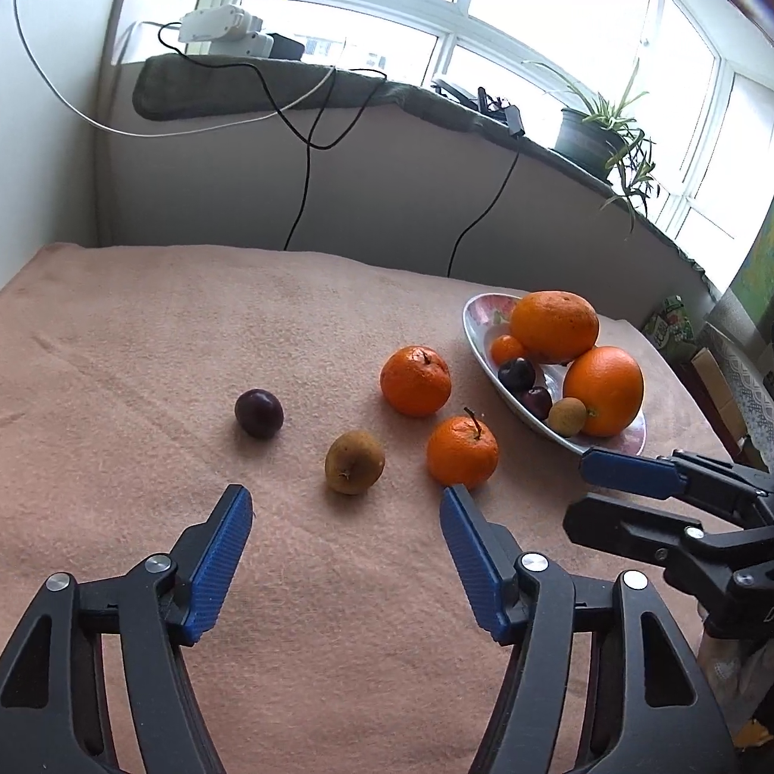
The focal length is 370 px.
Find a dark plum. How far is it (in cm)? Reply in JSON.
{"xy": [259, 412], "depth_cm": 16.9}
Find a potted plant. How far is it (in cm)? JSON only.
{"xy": [598, 131], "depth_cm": 39.0}
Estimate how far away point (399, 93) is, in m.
0.314
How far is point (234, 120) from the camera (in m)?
0.314
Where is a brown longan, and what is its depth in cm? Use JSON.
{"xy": [354, 462], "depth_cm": 15.7}
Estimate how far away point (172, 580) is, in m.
0.068
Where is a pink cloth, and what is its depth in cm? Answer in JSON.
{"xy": [115, 357], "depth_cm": 18.5}
